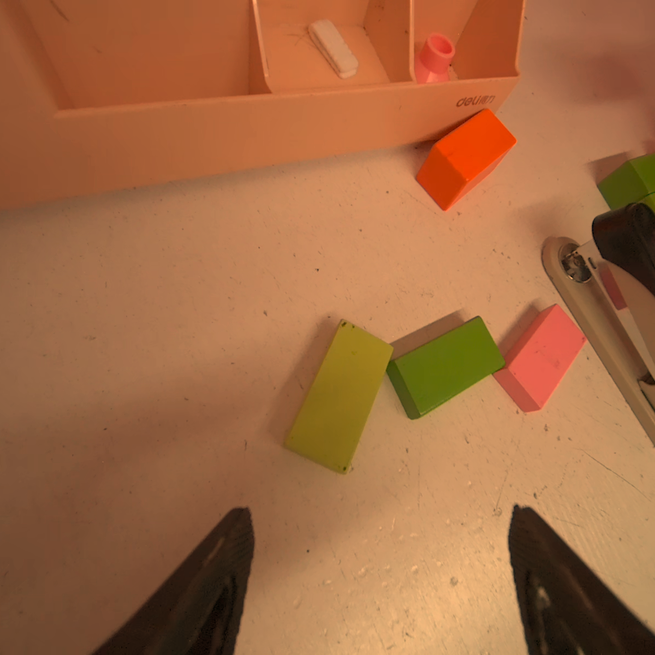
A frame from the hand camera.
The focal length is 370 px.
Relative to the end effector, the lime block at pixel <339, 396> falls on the left.
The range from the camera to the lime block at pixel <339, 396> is sixteen centimetres.
